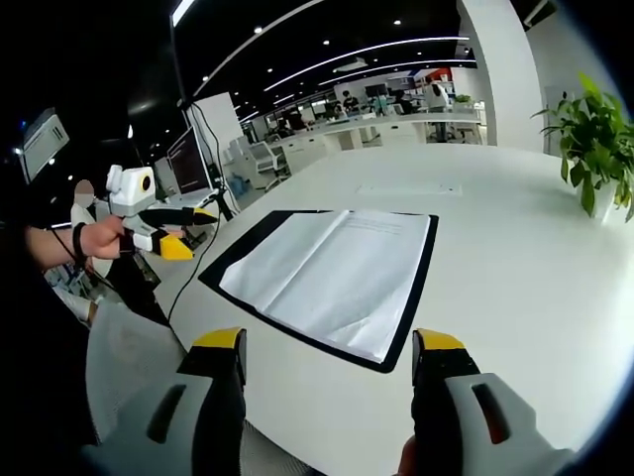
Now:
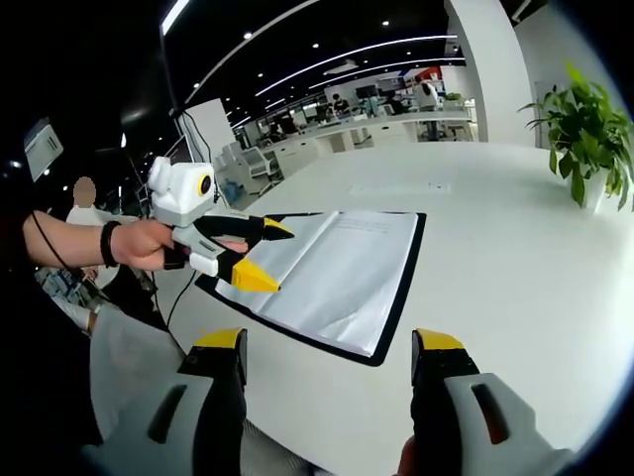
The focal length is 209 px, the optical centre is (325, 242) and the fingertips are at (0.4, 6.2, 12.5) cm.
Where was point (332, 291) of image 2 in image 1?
[342, 292]
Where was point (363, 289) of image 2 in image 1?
[374, 291]
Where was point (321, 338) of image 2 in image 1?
[329, 342]
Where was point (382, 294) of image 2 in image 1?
[395, 298]
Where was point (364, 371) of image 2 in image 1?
[373, 377]
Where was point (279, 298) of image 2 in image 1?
[286, 298]
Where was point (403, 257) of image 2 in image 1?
[415, 260]
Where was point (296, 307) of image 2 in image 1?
[304, 309]
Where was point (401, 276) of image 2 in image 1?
[414, 279]
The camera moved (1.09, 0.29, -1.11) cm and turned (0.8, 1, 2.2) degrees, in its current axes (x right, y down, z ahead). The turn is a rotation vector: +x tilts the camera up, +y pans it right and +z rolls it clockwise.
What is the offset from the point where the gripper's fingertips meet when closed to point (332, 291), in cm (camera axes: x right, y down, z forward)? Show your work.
Same point in image 1: (342, 292)
Lens distortion: small
Without the rotation = (342, 292) rotated by (-0.8, -1, -2.2) degrees = (340, 294)
Parallax in x = 340 - 332 = 8 px, too small to triangulate
Depth ~ 29.4 cm
Right of the camera = (x - centre x) * depth / focal length = (332 - 325) * 29.4 / 209 = 1.0 cm
Down from the camera = (y - centre y) * depth / focal length = (291 - 242) * 29.4 / 209 = 6.9 cm
From the fingertips = (right, down, depth) - fingertips = (1.0, 6.9, 29.4) - (0.4, 6.2, 12.5) = (0.6, 0.7, 16.9) cm
Is that point where the fingertips would close? no
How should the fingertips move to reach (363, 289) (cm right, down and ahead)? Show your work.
Same point in image 1: (374, 291)
Lens distortion: small
Without the rotation = (374, 291) rotated by (-0.8, -1, -2.2) degrees = (372, 292)
Parallax in x = 372 - 363 = 9 px, too small to triangulate
Depth ~ 27.9 cm
Right of the camera ~ 5.2 cm
Down from the camera ~ 6.4 cm
From the fingertips = (right, down, depth) - fingertips = (5.2, 6.4, 27.9) - (0.4, 6.2, 12.5) = (4.8, 0.2, 15.4) cm
Is that point where the fingertips would close? no
